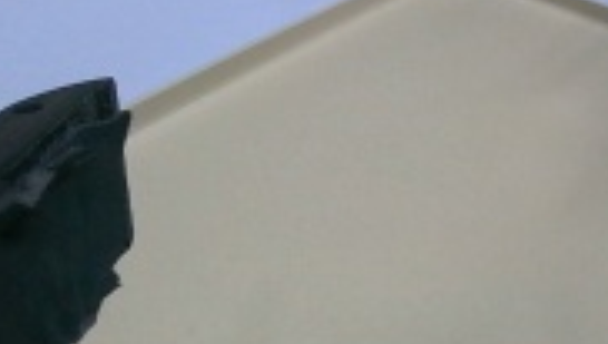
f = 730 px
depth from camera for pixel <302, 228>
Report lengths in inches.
11.2 inches.
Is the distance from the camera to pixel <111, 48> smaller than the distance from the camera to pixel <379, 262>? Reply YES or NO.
NO.
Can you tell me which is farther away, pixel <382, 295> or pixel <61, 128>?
Pixel <382, 295>.
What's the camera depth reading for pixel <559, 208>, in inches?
11.7 inches.
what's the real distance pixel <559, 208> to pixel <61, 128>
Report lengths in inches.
10.0 inches.
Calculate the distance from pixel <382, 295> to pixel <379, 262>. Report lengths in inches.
0.6 inches.
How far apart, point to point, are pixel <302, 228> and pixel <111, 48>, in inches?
6.6 inches.
